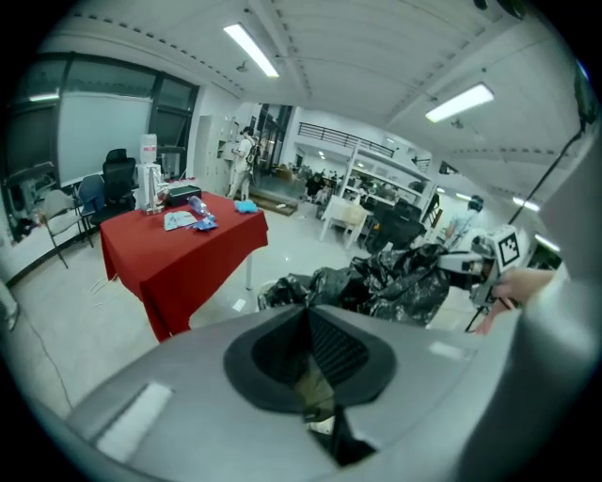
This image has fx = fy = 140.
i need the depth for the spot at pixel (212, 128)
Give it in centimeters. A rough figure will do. 215
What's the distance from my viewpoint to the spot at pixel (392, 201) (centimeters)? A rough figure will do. 285
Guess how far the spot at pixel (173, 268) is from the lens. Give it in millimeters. 376
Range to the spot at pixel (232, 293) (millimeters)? 1182
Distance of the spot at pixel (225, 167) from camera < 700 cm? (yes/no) yes
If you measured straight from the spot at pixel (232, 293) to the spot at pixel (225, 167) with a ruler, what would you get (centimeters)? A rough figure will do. 313
